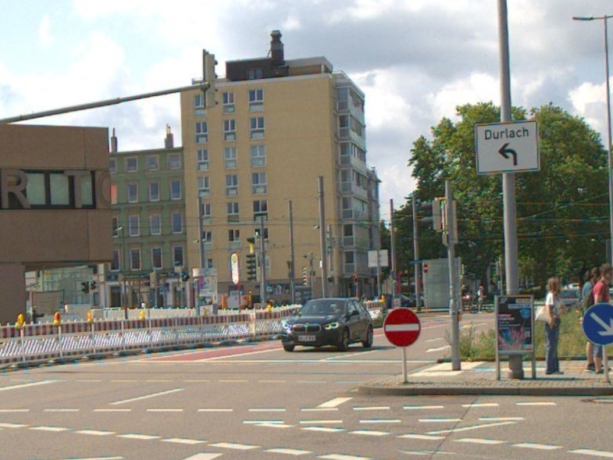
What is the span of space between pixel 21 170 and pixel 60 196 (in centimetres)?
188

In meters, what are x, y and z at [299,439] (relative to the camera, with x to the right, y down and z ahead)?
(-0.08, 2.11, 13.36)

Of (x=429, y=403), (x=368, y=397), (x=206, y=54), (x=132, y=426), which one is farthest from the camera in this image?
(x=206, y=54)

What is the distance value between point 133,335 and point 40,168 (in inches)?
334

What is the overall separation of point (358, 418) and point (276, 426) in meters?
1.19

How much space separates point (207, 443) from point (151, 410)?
4.13 meters

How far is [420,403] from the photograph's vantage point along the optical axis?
1744 cm

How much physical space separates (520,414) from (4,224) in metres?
30.8

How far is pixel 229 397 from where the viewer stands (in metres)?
18.9

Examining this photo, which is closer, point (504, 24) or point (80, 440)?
point (80, 440)

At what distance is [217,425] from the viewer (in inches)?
584

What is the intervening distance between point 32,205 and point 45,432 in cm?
3116

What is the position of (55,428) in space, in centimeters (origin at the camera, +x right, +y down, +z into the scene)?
(-297, 223, 1461)

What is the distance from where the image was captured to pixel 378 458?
11.8 meters

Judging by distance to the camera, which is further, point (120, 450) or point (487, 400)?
point (487, 400)

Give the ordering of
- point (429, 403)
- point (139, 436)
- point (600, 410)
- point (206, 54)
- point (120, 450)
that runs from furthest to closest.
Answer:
point (206, 54) → point (429, 403) → point (600, 410) → point (139, 436) → point (120, 450)

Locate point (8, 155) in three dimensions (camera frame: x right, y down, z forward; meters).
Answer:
(-10.45, -2.54, 43.68)

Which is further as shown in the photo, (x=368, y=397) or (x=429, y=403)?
(x=368, y=397)

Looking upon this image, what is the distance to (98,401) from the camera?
1824 centimetres

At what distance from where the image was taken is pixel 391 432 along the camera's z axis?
1392 cm

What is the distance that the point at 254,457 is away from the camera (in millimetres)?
11883

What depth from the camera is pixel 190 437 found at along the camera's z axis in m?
13.5

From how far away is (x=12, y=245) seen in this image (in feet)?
143
